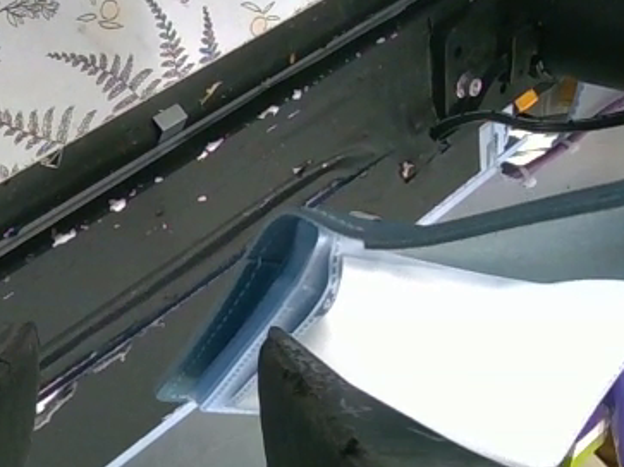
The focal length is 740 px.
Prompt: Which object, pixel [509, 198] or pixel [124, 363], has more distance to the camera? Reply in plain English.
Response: As for pixel [509, 198] and pixel [124, 363], the farther away is pixel [509, 198].

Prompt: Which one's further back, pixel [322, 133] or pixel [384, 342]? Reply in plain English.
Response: In terms of distance to the camera, between pixel [322, 133] and pixel [384, 342] the larger belongs to pixel [322, 133].

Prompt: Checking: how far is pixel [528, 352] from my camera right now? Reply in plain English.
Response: The estimated depth of pixel [528, 352] from the camera is 17.5 cm.

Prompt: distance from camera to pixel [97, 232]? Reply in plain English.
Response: The distance between the lens and pixel [97, 232] is 28.4 cm.

